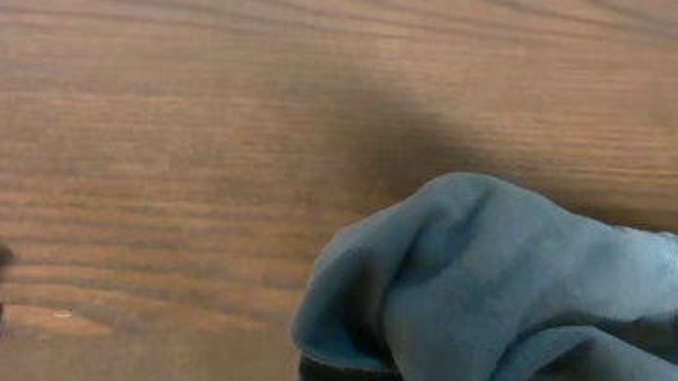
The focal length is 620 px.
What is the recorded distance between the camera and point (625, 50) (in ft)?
1.342

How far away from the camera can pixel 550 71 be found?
39.9cm

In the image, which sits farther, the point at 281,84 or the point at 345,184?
the point at 281,84

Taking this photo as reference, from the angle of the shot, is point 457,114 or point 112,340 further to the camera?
point 457,114

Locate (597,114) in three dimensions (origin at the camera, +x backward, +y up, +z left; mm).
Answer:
(-384, 50, -170)

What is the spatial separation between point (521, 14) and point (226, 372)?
302mm

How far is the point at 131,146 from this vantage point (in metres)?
0.367

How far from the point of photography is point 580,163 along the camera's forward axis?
36.7 centimetres

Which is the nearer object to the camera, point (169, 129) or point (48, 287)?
point (48, 287)

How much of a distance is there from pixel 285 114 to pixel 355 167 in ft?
0.179

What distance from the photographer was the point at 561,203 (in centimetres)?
35.3

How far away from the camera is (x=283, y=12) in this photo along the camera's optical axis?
41.5 centimetres

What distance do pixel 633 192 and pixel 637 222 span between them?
0.021m

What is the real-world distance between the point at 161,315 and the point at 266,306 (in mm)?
50

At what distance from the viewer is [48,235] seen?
34.3cm

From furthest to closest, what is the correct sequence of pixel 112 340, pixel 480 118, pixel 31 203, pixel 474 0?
pixel 474 0 → pixel 480 118 → pixel 31 203 → pixel 112 340

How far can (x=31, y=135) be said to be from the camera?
0.370 m

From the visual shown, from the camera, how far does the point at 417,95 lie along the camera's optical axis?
388mm

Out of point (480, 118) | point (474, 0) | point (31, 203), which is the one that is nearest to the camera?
point (31, 203)

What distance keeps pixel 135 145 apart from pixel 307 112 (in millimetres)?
98

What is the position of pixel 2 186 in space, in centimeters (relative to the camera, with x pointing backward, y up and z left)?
(-35.5, 0.2, 17.4)

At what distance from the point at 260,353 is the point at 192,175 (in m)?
0.108

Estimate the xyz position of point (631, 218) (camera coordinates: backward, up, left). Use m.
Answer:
(-0.350, -0.017, -0.177)
